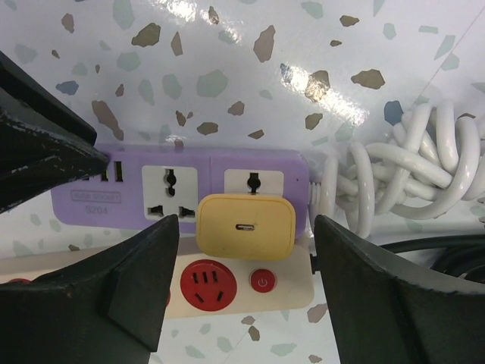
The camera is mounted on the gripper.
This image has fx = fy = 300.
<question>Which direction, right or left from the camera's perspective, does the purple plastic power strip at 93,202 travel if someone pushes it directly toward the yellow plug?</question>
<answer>Right</answer>
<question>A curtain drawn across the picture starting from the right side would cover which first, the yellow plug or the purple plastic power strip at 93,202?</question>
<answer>The yellow plug</answer>
